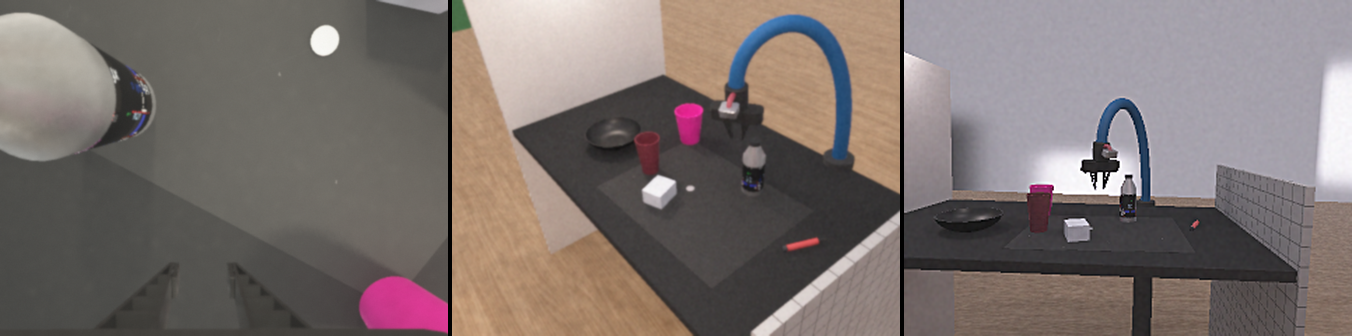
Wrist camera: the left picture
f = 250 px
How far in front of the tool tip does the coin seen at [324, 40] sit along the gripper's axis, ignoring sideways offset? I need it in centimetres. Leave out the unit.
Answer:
8.3
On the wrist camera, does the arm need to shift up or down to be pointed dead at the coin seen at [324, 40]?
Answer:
up
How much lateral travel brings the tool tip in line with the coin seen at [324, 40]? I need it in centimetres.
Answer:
right: 9.8
